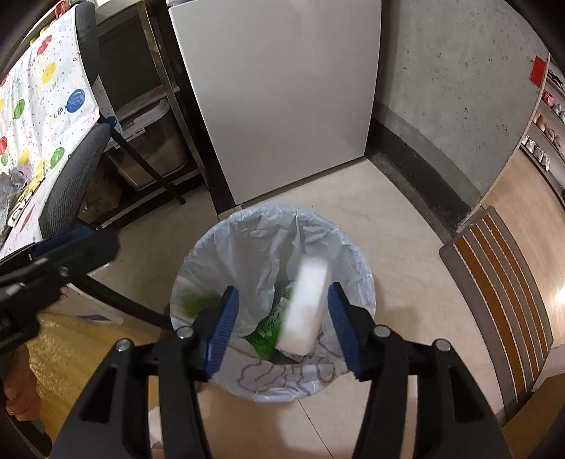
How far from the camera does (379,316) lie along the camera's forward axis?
1.588ft

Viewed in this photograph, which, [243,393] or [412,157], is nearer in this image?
[243,393]

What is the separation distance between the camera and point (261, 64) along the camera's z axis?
347 millimetres

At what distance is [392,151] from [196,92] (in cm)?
67.5

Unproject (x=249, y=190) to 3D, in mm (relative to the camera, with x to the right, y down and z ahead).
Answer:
(-98, -145, 647)

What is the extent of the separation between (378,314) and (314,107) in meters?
0.558

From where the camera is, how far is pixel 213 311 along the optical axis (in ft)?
0.307

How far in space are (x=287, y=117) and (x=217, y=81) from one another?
0.207 m

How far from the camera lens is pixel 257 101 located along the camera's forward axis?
420 mm

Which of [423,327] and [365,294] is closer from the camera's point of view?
[365,294]

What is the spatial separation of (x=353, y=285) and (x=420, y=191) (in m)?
0.575

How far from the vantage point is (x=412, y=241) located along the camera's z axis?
1.893 feet

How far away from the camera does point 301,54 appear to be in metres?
0.353

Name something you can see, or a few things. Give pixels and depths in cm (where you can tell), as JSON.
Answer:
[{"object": "pale plastic bag", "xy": [211, 247], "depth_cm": 31.9}, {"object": "dotted cloth", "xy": [39, 92]}, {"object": "white foam block", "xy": [304, 304], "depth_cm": 38.2}, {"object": "grey fridge", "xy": [282, 89], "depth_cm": 41.7}, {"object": "grey office chair", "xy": [70, 176]}, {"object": "striped mat", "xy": [505, 282]}]

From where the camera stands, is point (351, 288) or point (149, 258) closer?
point (351, 288)

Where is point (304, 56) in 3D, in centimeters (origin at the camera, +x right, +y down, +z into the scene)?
(5.2, -40.7, 36.0)

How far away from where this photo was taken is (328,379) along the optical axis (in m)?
0.206

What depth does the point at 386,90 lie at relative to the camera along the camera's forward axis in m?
0.547
